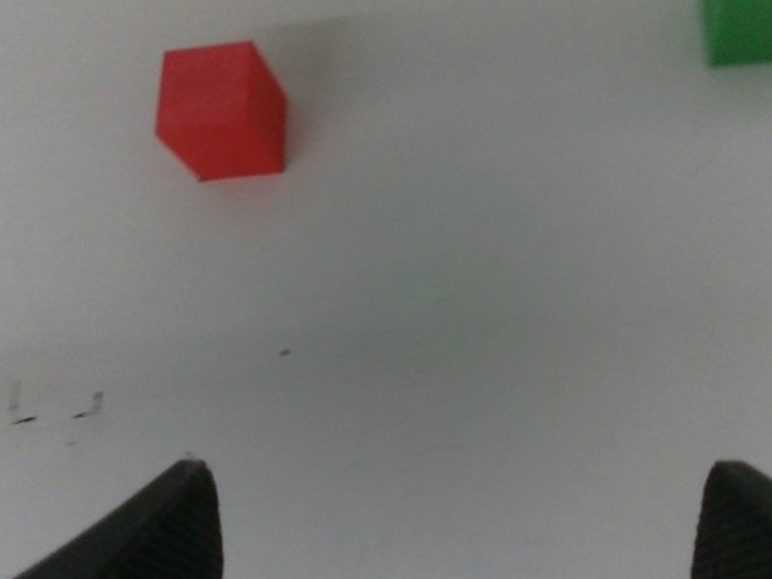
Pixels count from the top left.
(1) Before approaching the green cube @ x=758, y=32, how far must I move horizontally and vertically to be lined up?
Solution: right 6.2 inches and up 2.6 inches
(2) Q: in the tool frame, how should the end effector translate to align with the red cube @ x=223, y=98?
Solution: left 4.1 inches and up 1.3 inches
(3) How far ahead along the tool axis is the green cube @ x=758, y=32 from the TCP?
Solution: 11.8 inches
